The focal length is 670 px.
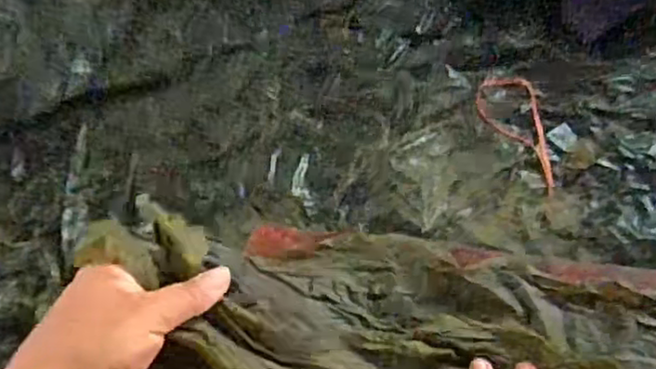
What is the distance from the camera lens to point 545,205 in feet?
3.191

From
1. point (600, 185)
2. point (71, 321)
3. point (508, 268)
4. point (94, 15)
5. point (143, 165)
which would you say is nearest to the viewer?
point (71, 321)

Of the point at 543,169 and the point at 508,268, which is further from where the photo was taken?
the point at 543,169

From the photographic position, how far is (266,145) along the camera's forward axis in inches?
43.09

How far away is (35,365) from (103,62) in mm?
979

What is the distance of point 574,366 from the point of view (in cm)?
43.7

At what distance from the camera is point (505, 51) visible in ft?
3.730

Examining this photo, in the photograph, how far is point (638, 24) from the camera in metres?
1.096

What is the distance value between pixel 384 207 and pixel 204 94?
0.376 m

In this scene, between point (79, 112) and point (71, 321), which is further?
point (79, 112)

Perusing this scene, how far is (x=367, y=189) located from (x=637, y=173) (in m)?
0.411

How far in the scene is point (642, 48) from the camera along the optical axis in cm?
109.3

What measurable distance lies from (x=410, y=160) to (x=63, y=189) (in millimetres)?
530

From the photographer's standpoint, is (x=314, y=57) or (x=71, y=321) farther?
(x=314, y=57)

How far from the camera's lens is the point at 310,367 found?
42.5 centimetres

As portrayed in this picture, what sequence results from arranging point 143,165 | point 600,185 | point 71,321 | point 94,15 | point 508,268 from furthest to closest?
point 94,15, point 143,165, point 600,185, point 508,268, point 71,321

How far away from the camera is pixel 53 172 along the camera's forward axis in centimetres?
113.8

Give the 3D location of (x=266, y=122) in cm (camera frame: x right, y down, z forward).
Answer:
(-8.8, -9.7, 111.6)

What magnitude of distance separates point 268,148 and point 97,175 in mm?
264

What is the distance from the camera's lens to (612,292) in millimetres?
457

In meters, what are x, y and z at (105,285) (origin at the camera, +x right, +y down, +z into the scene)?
(-0.111, 0.053, 0.375)

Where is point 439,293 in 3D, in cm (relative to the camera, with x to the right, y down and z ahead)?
(8.3, 7.9, 48.0)

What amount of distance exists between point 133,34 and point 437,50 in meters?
0.528
